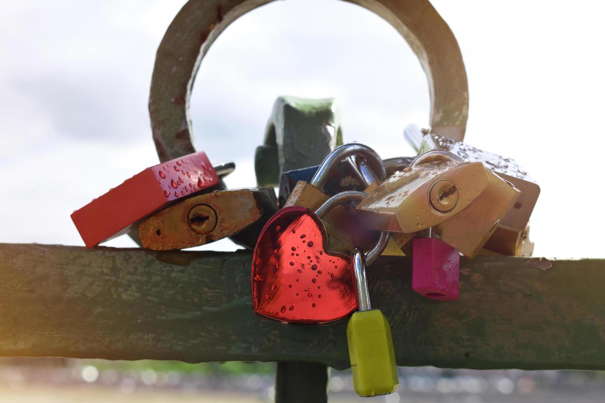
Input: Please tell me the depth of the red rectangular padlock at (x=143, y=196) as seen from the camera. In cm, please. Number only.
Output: 27.8
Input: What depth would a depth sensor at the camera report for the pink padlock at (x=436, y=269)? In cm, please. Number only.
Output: 25.6
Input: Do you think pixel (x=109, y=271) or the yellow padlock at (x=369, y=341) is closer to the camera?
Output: yellow padlock at (x=369, y=341)
